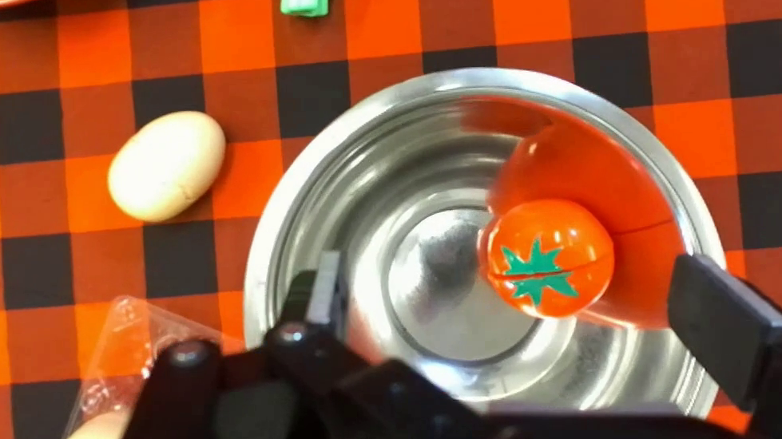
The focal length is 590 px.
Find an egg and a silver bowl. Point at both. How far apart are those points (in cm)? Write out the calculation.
Egg: pixel (166, 164), depth ≈ 28.4 cm
Silver bowl: pixel (379, 195), depth ≈ 28.8 cm
Offset in the image plane ≈ 10.4 cm
Depth offset = 28.8 - 28.4 = 0.4 cm
Distance = √(offset in the image plane² + depth offset²) = √(10.4² + 0.4²) = 10.4 cm
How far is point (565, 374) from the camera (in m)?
0.303
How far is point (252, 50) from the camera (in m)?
0.322
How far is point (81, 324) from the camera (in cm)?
32.5
